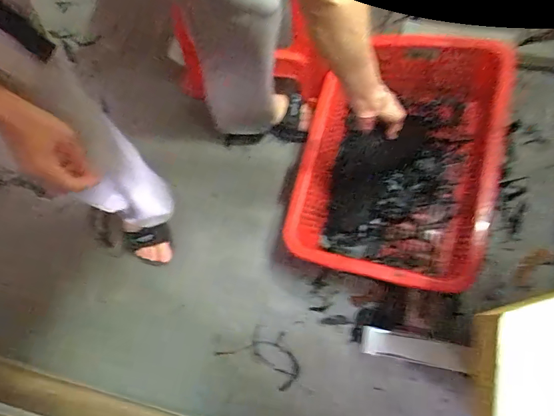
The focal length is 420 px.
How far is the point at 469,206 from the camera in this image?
885 mm

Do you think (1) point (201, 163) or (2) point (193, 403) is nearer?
(2) point (193, 403)

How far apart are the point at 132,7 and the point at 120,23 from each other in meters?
0.061

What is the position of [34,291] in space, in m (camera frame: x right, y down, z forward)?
(-0.570, 0.197, 0.992)

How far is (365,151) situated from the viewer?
3.225 ft

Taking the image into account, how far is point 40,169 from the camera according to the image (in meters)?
0.473

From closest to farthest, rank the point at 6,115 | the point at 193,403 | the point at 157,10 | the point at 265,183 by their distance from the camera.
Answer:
1. the point at 6,115
2. the point at 193,403
3. the point at 265,183
4. the point at 157,10

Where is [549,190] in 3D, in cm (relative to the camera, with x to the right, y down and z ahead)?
(63.3, -4.1, 98.0)

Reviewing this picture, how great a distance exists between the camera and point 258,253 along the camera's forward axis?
98.8cm

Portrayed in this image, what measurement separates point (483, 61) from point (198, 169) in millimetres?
705

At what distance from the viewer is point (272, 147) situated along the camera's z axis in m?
1.053

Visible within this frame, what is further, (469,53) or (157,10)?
(157,10)

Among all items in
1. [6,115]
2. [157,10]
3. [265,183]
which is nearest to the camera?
[6,115]

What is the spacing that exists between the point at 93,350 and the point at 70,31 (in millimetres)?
862

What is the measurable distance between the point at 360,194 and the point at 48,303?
76.9cm

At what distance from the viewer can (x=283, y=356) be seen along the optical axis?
93.0cm

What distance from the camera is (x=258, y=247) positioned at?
3.261 feet

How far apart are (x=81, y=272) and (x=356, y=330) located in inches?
25.89

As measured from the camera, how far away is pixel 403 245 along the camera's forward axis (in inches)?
36.65

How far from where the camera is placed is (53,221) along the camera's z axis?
104.6 centimetres

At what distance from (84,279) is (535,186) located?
42.85 inches

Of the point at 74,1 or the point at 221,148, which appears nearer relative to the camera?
the point at 221,148

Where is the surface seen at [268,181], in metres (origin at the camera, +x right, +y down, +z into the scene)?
(-0.022, -0.065, 1.041)
